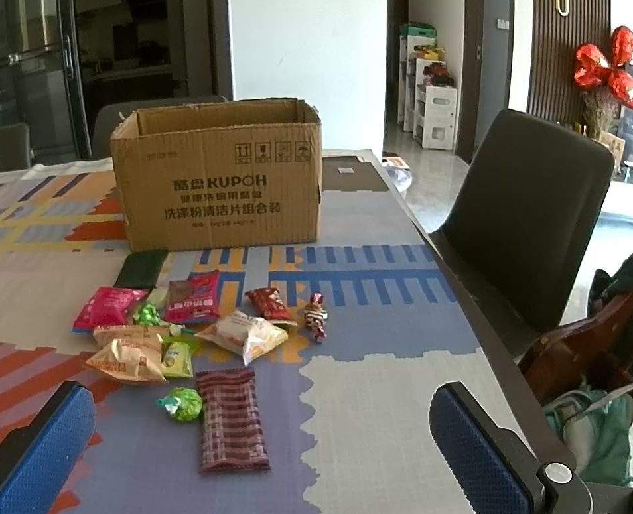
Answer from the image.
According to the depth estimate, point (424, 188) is 280 centimetres from the camera.
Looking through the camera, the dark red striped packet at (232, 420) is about 26 centimetres away.
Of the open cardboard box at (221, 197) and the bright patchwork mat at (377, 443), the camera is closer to the bright patchwork mat.
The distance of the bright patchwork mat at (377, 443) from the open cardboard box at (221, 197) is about 31 centimetres.
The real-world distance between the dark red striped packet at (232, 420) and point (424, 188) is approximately 273 centimetres.
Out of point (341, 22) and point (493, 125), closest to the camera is point (493, 125).
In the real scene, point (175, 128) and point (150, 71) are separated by 266 centimetres, point to point.
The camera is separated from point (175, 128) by 53 centimetres.
